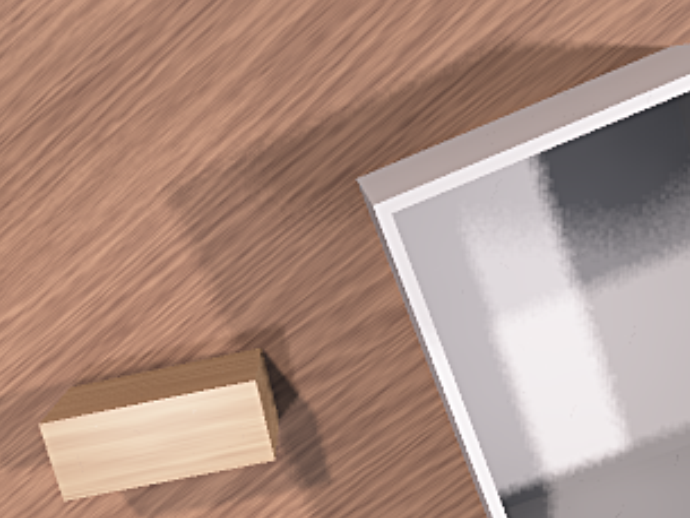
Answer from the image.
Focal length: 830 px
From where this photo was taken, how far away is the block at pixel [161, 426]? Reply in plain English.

Approximately 10.3 inches.

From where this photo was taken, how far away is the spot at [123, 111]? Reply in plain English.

Approximately 11.0 inches.

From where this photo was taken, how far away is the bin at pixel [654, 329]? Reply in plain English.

Approximately 11.7 inches.

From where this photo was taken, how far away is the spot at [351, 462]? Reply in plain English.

Approximately 12.0 inches.

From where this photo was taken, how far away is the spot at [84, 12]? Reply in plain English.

Approximately 10.8 inches.

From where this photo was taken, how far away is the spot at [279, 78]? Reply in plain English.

Approximately 11.0 inches.

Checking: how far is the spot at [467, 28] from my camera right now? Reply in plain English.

Estimated at 11.1 inches.

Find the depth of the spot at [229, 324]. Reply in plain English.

Roughly 11.6 inches.

